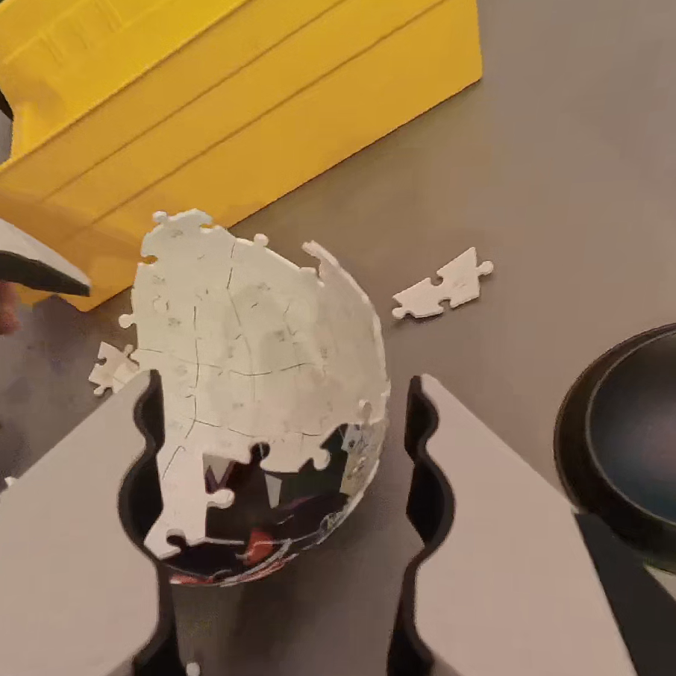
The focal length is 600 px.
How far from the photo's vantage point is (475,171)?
314mm

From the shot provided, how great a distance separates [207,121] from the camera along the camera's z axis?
310 millimetres

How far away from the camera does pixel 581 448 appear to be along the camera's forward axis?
205 mm

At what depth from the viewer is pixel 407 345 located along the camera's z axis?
0.269m

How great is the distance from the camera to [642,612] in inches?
2.94

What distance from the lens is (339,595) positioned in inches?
8.37

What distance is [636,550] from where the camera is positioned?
18.7cm

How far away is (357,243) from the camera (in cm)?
31.8

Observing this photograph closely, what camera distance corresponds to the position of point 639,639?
0.071 m
